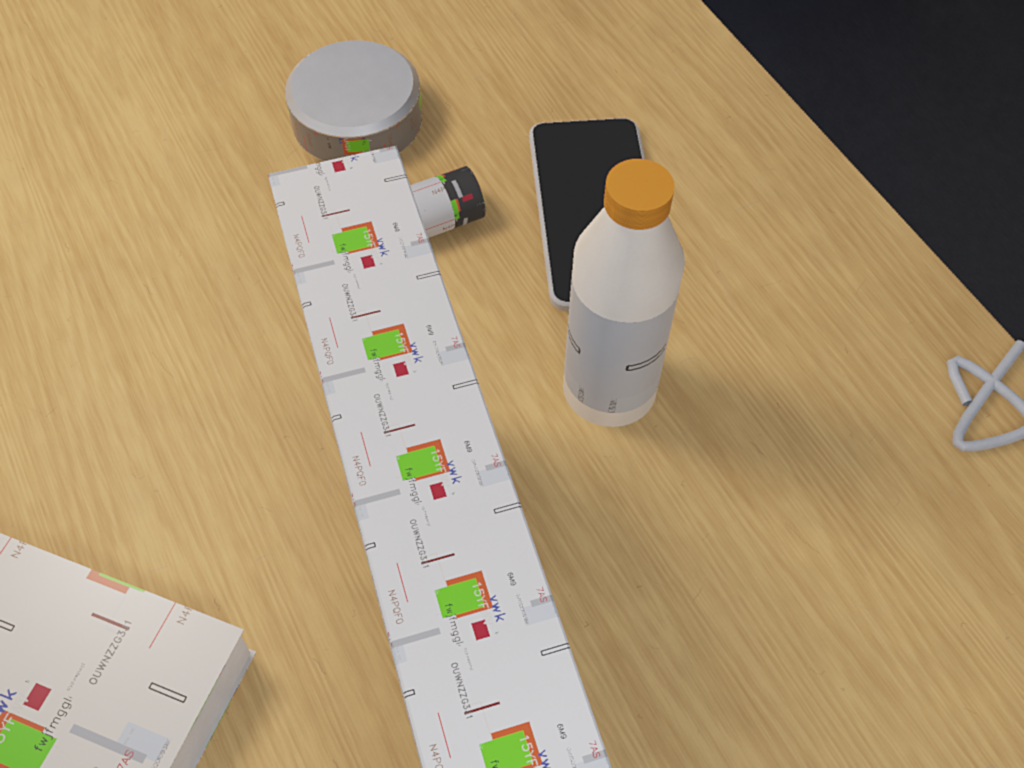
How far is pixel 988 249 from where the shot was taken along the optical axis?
5.039 ft

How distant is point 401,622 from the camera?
0.360 meters

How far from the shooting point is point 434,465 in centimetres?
38.9

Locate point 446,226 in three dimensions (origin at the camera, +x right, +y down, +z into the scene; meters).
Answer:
(-0.039, -0.094, 0.683)

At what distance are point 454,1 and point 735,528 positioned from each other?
1.436 ft

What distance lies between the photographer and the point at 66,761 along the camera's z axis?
50.0 centimetres

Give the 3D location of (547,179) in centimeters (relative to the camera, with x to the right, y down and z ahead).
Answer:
(2.2, -12.8, 71.3)

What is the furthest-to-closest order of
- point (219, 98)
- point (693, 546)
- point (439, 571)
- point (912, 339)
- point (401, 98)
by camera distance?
point (219, 98) > point (401, 98) > point (912, 339) > point (693, 546) > point (439, 571)

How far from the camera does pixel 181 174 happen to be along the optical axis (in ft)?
2.374

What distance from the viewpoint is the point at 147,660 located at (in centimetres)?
52.4

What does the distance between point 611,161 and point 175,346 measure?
0.290 meters

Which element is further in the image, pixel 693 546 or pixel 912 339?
pixel 912 339

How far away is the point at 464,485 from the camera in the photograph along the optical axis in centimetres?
38.5

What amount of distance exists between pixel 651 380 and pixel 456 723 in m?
0.292

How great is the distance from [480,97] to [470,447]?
426 mm

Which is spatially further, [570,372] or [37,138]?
[37,138]

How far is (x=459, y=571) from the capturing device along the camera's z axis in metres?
0.369
